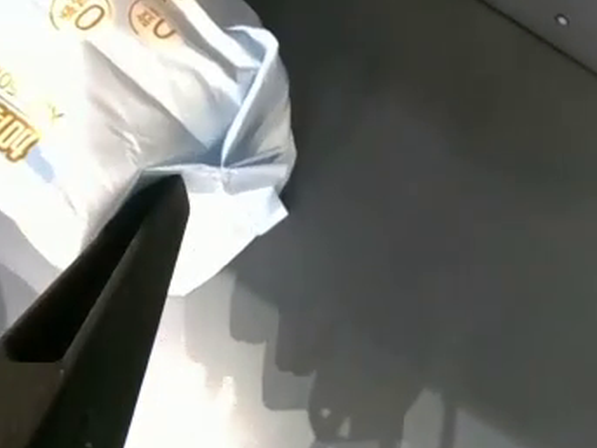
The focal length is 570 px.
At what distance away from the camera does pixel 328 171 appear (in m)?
0.217

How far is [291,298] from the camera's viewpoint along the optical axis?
0.205 m

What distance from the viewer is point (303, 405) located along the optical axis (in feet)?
0.642

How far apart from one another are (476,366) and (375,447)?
46mm

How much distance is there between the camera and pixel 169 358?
19.9 centimetres

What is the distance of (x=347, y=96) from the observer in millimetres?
225

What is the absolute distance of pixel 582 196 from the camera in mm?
223

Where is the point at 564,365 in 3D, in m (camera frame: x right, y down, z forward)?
(0.100, 0.054, 0.205)

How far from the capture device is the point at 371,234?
8.35 inches

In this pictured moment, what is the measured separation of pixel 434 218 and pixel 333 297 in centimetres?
5.0

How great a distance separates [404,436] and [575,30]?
0.583 feet

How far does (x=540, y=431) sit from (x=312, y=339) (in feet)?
0.295

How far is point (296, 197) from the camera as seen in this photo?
214 millimetres

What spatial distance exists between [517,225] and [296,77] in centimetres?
10.6

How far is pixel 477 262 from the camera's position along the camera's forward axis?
0.213 metres

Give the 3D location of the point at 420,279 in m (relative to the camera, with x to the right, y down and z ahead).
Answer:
(0.046, 0.021, 0.209)

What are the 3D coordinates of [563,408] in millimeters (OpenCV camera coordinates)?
(98, 69, 201)

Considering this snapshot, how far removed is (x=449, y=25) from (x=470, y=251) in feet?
0.319
